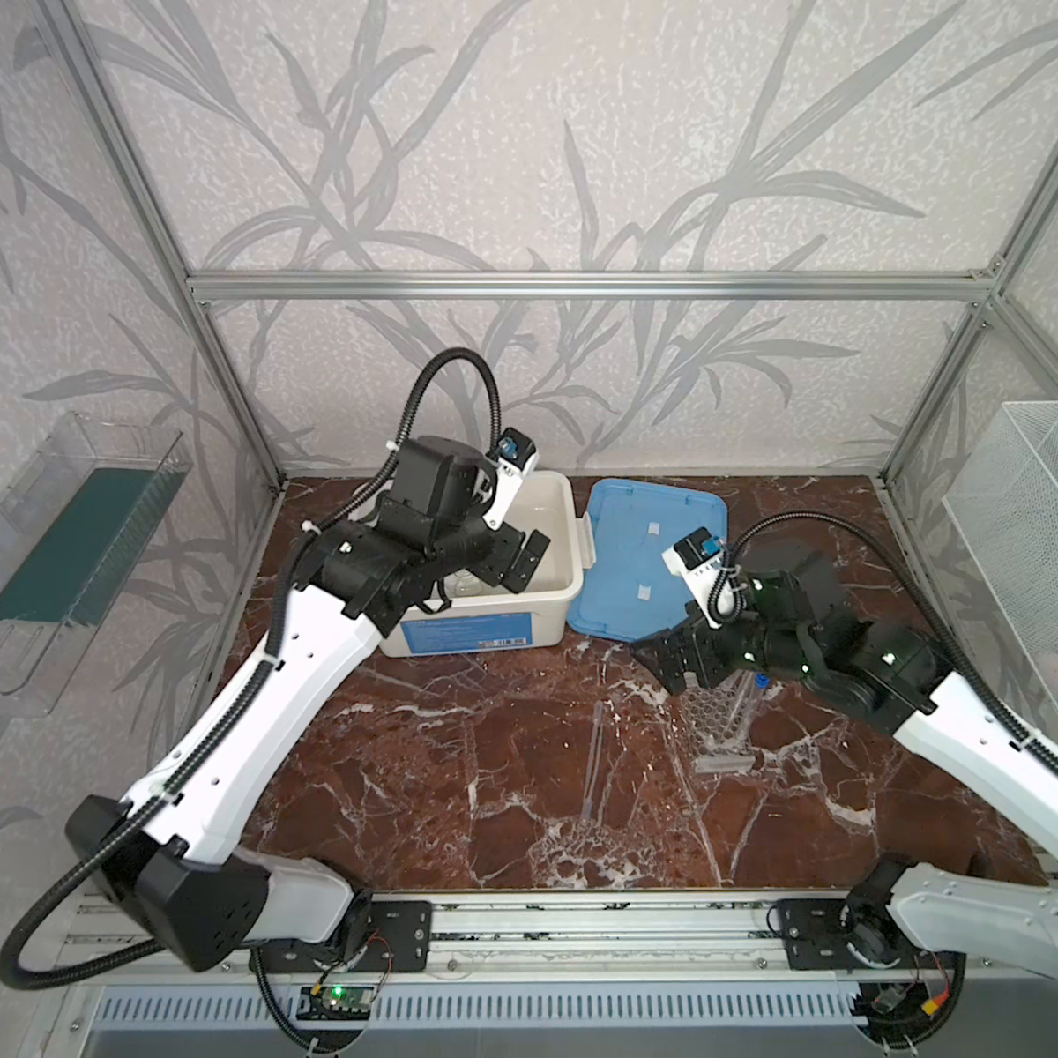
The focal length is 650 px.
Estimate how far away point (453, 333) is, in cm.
105.4
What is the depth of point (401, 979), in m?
0.734
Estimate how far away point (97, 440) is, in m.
0.801
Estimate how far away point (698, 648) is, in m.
0.621
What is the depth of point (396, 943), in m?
0.742
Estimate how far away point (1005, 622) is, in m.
0.798
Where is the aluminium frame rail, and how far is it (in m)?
(202, 286), 0.955 m
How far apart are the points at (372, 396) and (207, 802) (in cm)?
85.4
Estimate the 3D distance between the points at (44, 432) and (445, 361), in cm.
51.6
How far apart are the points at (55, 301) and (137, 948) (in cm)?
69.2
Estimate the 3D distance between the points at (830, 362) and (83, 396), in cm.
109.5
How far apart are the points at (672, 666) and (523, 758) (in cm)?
35.8
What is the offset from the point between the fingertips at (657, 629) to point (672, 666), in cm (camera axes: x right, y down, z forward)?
-0.2, 2.1, -10.2
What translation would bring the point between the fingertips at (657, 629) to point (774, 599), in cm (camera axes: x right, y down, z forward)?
6.9, -5.3, -18.3
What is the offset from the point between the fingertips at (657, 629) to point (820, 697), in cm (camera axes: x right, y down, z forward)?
10.5, 2.8, -18.9
